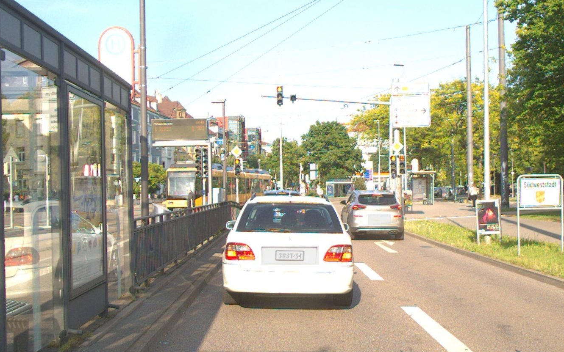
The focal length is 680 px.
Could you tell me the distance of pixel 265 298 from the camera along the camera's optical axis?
8.50m

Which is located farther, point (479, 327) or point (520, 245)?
point (520, 245)

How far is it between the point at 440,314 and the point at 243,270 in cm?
267

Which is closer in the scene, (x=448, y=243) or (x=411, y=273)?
(x=411, y=273)

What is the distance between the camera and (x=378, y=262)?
51.4 feet

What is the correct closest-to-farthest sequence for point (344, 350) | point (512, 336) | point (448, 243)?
point (344, 350), point (512, 336), point (448, 243)

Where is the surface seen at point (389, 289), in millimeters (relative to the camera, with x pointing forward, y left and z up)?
(11041, -1749, -1761)

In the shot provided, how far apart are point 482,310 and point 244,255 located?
3.37 m

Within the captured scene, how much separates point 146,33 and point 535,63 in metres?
20.6

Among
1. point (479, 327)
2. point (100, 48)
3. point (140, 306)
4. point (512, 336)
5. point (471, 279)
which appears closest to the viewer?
point (512, 336)

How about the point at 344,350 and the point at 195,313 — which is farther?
the point at 195,313

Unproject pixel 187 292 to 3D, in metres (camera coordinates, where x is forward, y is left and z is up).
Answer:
(9.74, 1.34, -1.59)

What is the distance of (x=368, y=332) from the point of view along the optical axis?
24.9ft

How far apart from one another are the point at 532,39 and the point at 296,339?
19318 mm

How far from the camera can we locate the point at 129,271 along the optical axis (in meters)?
8.70

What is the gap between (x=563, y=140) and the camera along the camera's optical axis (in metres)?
27.1

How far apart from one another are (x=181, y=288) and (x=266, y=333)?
2.96 meters

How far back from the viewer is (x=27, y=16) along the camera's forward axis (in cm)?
577

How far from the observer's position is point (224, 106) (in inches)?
1022

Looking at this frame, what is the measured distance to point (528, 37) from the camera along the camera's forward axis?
919 inches

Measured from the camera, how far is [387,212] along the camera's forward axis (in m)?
22.4

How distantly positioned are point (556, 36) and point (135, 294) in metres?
20.5

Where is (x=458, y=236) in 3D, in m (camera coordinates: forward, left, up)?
(21.05, -5.48, -1.79)
